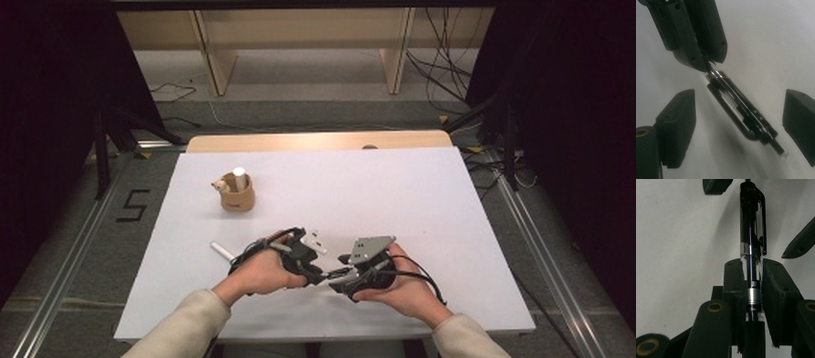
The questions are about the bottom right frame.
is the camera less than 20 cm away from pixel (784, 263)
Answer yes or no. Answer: yes
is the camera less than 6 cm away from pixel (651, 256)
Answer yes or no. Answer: no
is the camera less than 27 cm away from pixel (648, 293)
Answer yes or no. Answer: yes
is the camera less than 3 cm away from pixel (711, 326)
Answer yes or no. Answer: no
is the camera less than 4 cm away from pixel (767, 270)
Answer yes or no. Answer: no
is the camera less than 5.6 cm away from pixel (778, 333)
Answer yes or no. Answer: no
